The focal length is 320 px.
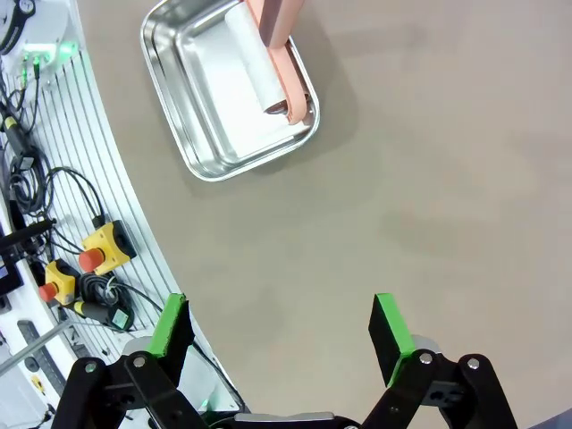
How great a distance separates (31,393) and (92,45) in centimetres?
136.9

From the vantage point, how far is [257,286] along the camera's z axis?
14.06 inches

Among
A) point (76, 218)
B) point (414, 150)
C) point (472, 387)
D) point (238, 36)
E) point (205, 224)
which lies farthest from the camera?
point (76, 218)

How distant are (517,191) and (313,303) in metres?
0.248

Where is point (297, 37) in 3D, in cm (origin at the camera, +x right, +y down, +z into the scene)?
(1.0, -17.6, 27.8)

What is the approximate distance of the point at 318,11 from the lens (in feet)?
0.872

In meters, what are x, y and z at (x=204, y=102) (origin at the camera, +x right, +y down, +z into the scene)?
(-0.085, -0.123, 0.312)

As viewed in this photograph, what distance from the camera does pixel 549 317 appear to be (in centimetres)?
28.3

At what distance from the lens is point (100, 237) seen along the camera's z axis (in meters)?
0.523

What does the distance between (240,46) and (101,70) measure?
21.7 cm

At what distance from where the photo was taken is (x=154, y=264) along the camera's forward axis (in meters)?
0.577

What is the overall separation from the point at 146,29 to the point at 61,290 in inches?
24.40

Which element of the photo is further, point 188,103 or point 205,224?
point 205,224

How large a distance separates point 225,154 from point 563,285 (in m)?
0.410

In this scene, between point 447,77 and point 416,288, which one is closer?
point 447,77

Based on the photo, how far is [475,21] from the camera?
231mm

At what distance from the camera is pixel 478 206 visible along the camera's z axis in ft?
0.916

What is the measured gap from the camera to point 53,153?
0.577 meters

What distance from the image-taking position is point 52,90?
1.764ft

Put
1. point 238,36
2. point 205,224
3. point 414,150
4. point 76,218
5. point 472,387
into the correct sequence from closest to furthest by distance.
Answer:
point 472,387
point 238,36
point 414,150
point 205,224
point 76,218

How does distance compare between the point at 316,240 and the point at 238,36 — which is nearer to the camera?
the point at 238,36

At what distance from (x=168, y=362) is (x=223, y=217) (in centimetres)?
25.1

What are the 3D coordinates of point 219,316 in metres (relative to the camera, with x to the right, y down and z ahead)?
(-0.083, 0.118, 0.381)
